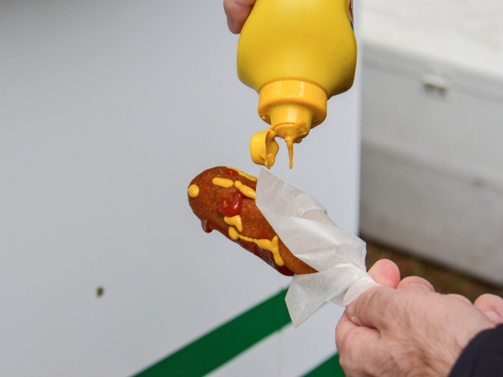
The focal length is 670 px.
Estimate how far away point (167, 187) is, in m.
0.538
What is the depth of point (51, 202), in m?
0.473
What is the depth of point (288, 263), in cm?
45.2
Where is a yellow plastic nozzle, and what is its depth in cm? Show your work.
Pixel: (287, 117)
Edges: (255, 162), (310, 83)
Size in pixels = √((310 − 255)² + (162 − 83)²) = 96 px
True size ≈ 5.7 cm
Depth = focal length × true size ÷ size in pixels = 670 × 5.7 ÷ 96 = 39.8 cm
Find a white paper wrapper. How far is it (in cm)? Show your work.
Pixel: (312, 248)
Edges: (264, 169), (345, 304)
Size in pixels = √((345 − 264)² + (304 − 169)²) = 157 px
True size ≈ 10.0 cm
Depth = focal length × true size ÷ size in pixels = 670 × 10.0 ÷ 157 = 42.7 cm
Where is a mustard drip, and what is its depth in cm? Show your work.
Pixel: (261, 244)
Edges: (228, 229), (284, 262)
Size in pixels = √((284 − 228)² + (262 − 229)²) = 65 px
True size ≈ 4.4 cm
Depth = focal length × true size ÷ size in pixels = 670 × 4.4 ÷ 65 = 45.4 cm
